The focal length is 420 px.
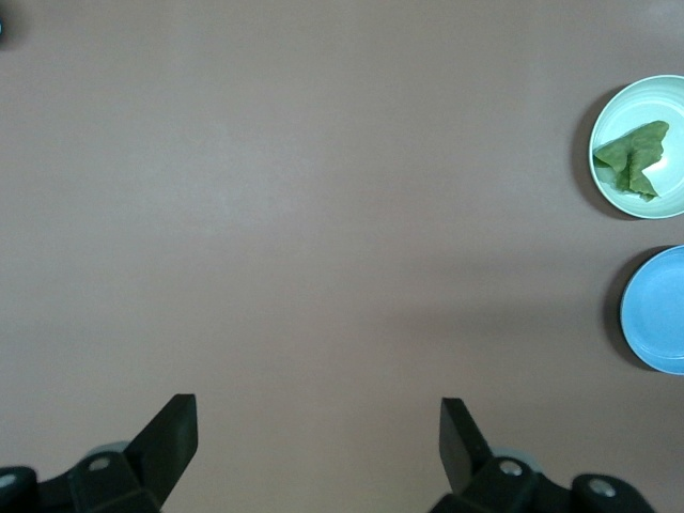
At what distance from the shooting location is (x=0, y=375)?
2.143ft

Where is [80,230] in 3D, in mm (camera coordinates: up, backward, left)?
(47, -628, 405)

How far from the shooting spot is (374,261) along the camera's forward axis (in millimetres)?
627

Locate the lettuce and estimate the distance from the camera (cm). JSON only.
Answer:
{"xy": [632, 156], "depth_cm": 58.6}

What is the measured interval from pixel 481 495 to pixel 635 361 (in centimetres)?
69.7

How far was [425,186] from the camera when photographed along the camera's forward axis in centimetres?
61.5

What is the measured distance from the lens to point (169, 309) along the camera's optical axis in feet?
2.097

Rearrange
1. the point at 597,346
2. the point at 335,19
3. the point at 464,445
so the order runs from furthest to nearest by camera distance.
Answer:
1. the point at 597,346
2. the point at 335,19
3. the point at 464,445

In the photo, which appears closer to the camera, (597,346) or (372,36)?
(372,36)

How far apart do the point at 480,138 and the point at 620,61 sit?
227mm

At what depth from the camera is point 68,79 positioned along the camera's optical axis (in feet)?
1.990

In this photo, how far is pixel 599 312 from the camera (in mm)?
631

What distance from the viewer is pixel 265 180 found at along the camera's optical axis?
2.026 feet

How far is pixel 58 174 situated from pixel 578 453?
91.7cm

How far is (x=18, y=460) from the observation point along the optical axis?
2.193 feet

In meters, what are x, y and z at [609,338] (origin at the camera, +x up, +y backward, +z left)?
(-0.119, -0.635, -0.409)

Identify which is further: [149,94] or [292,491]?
[292,491]

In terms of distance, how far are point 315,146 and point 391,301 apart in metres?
0.258
